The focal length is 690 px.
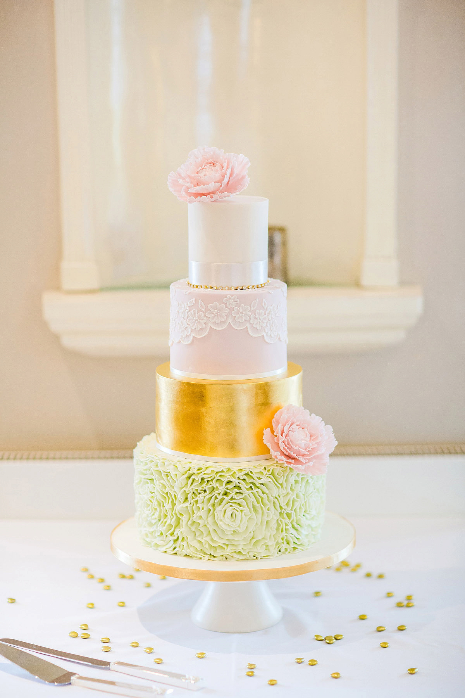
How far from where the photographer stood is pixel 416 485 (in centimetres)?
194

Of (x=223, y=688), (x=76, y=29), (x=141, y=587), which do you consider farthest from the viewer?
(x=76, y=29)

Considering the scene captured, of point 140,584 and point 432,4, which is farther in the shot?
point 432,4

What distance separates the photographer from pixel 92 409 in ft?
6.70

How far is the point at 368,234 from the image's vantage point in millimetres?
1930

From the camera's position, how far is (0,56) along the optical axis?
1.88m

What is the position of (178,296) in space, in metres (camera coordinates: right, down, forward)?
(-0.10, -0.10, 1.27)

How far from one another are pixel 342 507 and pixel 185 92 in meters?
1.25

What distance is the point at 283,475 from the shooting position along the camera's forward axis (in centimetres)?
122

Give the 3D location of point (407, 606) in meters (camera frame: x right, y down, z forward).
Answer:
(0.36, 0.53, 1.42)

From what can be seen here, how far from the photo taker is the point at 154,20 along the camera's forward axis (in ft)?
6.18

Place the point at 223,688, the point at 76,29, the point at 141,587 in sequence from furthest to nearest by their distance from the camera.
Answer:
the point at 76,29
the point at 141,587
the point at 223,688

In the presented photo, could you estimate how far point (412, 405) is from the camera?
6.73ft

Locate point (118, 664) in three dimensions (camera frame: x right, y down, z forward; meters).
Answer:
(-0.19, 0.54, 1.17)

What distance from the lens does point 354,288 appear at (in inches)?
78.2

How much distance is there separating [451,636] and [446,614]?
0.09 m

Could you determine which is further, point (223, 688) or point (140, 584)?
point (140, 584)

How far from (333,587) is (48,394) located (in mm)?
1005

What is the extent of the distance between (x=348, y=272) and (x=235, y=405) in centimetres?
93

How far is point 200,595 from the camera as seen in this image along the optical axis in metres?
1.47

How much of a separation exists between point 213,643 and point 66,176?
1261mm

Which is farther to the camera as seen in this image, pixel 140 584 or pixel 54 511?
pixel 54 511

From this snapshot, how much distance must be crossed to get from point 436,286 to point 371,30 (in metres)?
0.72
